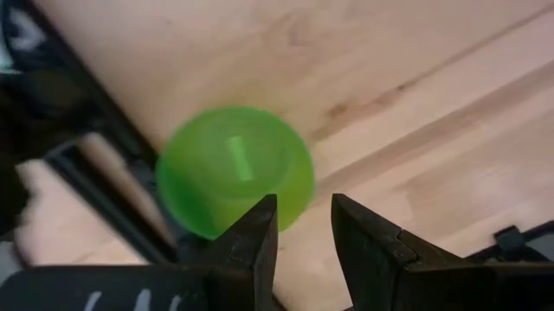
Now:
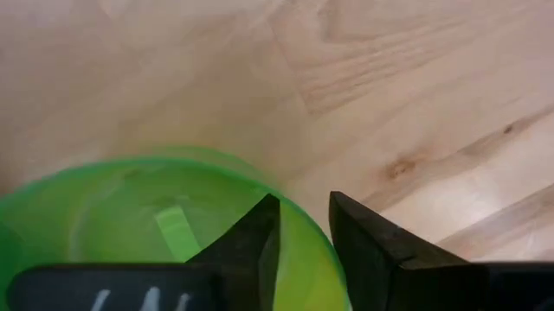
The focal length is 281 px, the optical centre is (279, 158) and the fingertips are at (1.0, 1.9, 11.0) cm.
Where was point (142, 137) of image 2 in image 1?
[206, 97]
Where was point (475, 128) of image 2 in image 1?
[380, 87]
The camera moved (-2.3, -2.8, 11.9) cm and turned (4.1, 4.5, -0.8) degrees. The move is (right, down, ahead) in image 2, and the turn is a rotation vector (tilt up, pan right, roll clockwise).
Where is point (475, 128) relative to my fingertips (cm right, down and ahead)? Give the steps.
Same point in image 1: (380, 87)
Lens distortion: small
With the camera's turn undone = (380, 87) rotated by (-4.1, -4.5, 0.8) degrees = (355, 111)
Parallax in x = 355 - 475 = -120 px
Pixels from centre = 355 - 279 = 76 px
Depth = (focal length × move right - pixels from centre × move ahead) / parallax = (281 × (-2.3) - 76 × 11.9) / (-120) = (-646.3 - 904.4) / (-120) = -1550.7 / (-120) = 12.9 cm
Right of the camera = (x - centre x) × depth / focal length = (475 - 279) × 12.9 / 281 = 9.0 cm
Down from the camera = (y - centre y) × depth / focal length = (128 - 158) × 12.9 / 281 = -1.4 cm
Offset = (right, down, depth) - fingertips = (9.0, -1.4, 12.9) - (1.0, 1.9, 11.0) = (8.0, -3.3, 1.9) cm
Between the fingers? no
